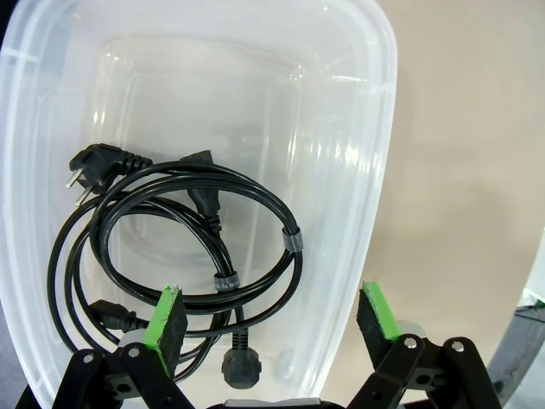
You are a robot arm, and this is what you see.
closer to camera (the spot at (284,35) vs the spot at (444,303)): The spot at (284,35)
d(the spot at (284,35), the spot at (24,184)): 194 millimeters
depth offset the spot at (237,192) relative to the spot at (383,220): -79 millimeters
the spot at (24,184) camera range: 150 millimeters
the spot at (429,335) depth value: 332 millimeters
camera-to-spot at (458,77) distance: 260 millimeters
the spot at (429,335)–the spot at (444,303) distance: 46 millimeters
